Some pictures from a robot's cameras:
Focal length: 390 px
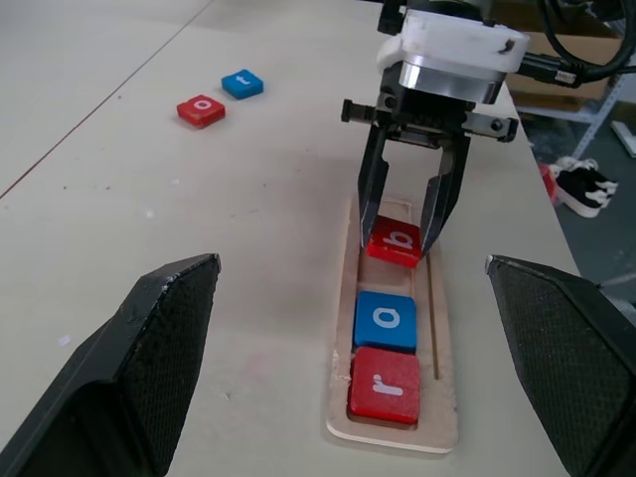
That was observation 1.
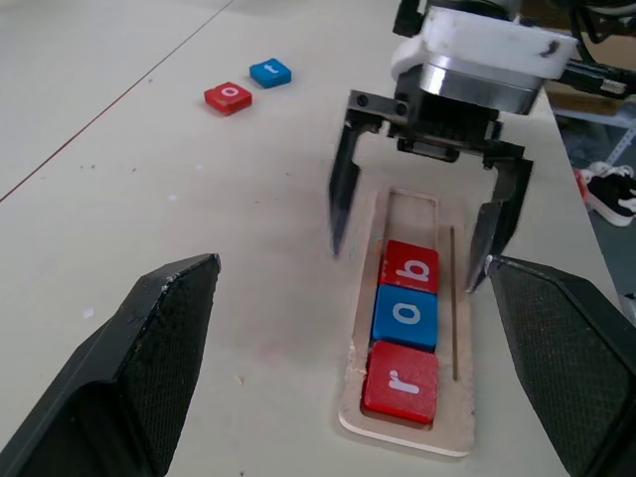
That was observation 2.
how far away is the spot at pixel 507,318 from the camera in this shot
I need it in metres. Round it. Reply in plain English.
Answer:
The scene depth at the spot at pixel 507,318 is 0.09 metres.
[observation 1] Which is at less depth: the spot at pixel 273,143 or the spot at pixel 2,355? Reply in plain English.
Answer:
Of the two, the spot at pixel 273,143 and the spot at pixel 2,355, the one nearest the camera is the spot at pixel 2,355.
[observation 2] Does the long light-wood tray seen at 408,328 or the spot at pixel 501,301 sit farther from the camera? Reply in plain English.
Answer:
Ranking the long light-wood tray seen at 408,328 and the spot at pixel 501,301 by depth, the farther comes out as the long light-wood tray seen at 408,328.
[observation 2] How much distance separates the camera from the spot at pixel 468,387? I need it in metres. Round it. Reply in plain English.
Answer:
The spot at pixel 468,387 lies at roughly 0.18 metres from the camera.
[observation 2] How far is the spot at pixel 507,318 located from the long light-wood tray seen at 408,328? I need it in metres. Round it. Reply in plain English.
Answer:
The spot at pixel 507,318 and the long light-wood tray seen at 408,328 sit about 0.10 metres from each other.
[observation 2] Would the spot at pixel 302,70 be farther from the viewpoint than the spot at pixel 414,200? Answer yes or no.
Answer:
yes
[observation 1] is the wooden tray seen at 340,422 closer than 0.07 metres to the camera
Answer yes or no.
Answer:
no
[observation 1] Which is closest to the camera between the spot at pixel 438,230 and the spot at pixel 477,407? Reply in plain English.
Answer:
Of the spot at pixel 438,230 and the spot at pixel 477,407, the lower depth value goes to the spot at pixel 477,407.
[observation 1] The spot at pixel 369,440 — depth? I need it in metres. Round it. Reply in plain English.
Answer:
Along the camera's viewing axis, the spot at pixel 369,440 is 0.17 metres out.
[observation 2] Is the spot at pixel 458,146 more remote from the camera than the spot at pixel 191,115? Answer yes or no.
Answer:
no
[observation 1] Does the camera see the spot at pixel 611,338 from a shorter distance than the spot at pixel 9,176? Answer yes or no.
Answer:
yes
